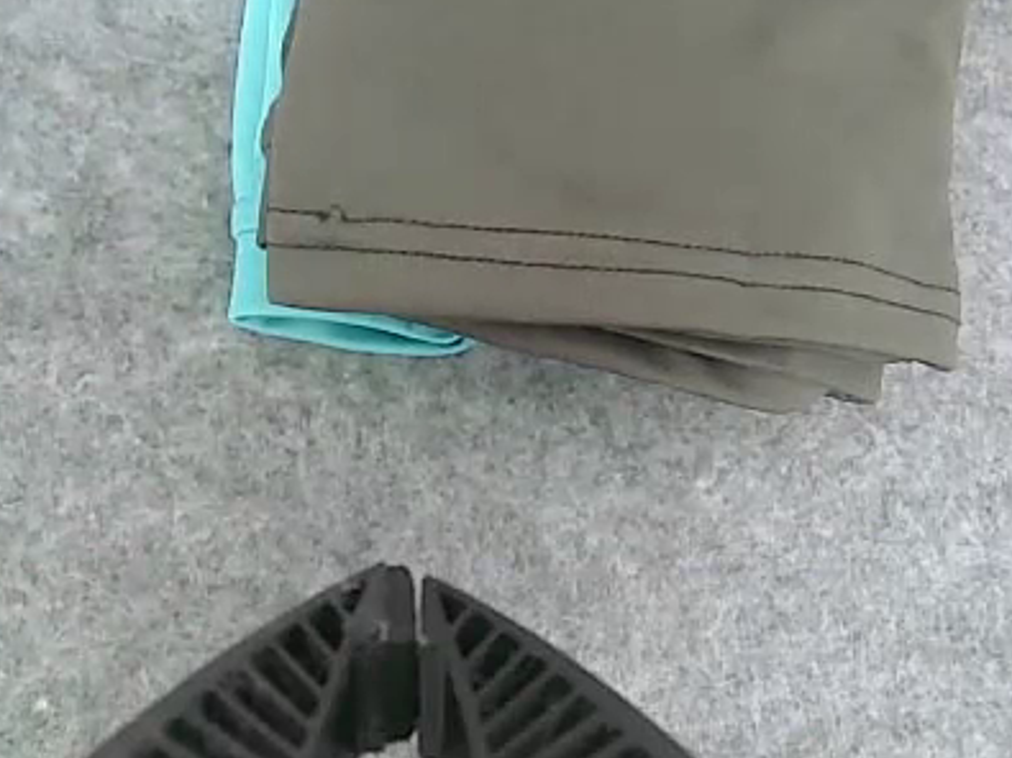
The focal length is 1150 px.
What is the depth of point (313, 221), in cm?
21.8
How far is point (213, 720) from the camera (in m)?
0.105
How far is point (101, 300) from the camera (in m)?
0.251
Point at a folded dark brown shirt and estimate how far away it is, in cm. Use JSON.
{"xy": [628, 32], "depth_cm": 24.0}
